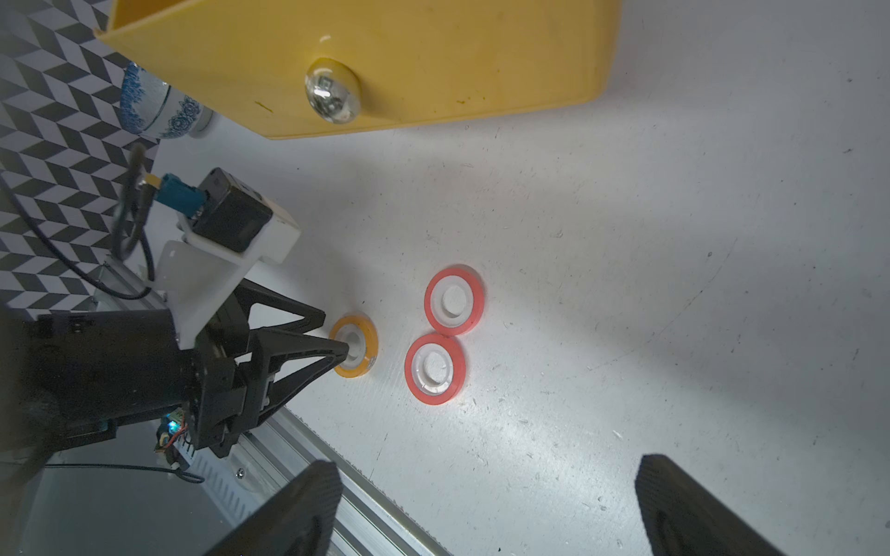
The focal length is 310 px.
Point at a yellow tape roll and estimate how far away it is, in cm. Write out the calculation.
Location: (353, 327)
Edge pixels: (349, 315), (360, 375)
Apparent size = √((360 - 349)² + (375 - 315)²) = 61 px
Actual size ≈ 5.3 cm
Depth = focal length × actual size / apparent size = 310 × 5.3 / 61 = 26.9 cm
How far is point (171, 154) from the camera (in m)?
0.449
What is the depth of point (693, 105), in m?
0.206
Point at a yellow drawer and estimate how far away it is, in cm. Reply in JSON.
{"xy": [449, 60], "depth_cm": 11.9}
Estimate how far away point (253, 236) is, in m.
0.187
